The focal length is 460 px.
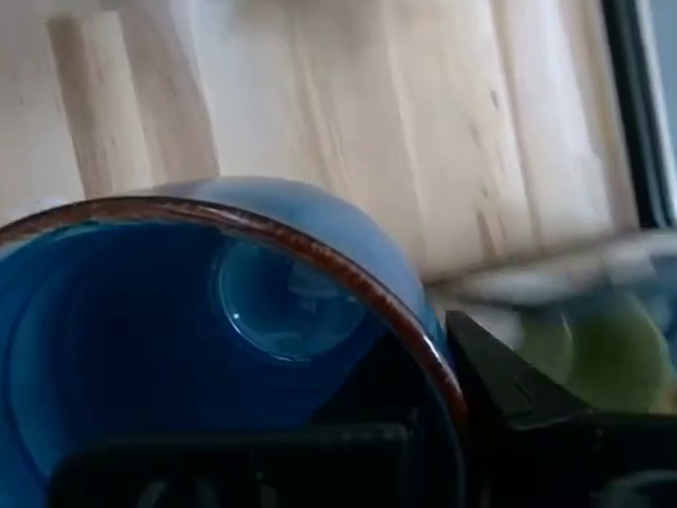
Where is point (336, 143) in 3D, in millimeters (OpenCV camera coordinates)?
(-1, -80, 332)

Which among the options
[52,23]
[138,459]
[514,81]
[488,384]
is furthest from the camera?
[514,81]

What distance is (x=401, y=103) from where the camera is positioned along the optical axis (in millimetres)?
336

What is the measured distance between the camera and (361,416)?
0.197 feet

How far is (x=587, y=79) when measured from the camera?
35.1cm

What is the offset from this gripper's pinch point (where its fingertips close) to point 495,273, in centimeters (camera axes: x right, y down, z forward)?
(9.4, -0.5, 21.9)

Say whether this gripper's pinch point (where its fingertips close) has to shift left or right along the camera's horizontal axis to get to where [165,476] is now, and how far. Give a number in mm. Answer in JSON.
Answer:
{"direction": "left", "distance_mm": 36}

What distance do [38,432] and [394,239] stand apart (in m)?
0.254

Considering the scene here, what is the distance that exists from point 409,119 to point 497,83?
0.252 feet

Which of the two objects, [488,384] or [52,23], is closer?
[488,384]

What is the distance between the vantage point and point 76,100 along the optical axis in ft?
1.036

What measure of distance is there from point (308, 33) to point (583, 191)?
0.803ft

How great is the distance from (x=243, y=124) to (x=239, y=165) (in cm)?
2.9

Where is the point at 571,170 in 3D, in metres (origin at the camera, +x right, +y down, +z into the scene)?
(0.188, -0.068, 0.350)

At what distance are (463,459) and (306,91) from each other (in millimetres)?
304

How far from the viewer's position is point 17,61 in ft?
1.025

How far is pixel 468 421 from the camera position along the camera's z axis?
0.069m

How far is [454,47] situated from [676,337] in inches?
9.93

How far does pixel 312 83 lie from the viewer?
0.330m

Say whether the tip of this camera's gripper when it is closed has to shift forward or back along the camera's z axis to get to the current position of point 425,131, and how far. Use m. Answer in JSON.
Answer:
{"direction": "forward", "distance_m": 0.231}

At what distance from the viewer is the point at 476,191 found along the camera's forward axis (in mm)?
342

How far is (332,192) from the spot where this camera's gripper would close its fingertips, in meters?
0.235

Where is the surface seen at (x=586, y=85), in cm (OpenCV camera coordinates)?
(20.1, -13.7, 35.1)

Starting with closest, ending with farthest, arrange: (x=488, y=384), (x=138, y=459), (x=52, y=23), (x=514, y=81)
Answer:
(x=138, y=459) < (x=488, y=384) < (x=52, y=23) < (x=514, y=81)

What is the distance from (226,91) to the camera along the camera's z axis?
325 mm

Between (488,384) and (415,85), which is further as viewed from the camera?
(415,85)
